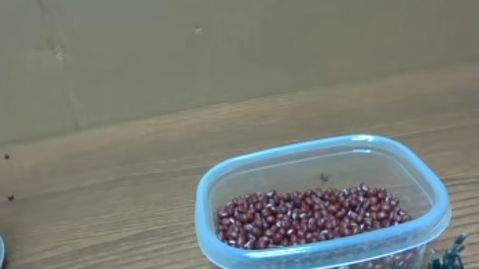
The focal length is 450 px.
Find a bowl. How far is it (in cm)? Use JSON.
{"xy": [339, 162], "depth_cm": 34.6}
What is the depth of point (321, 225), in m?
0.30
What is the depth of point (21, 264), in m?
0.39
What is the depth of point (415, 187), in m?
0.30
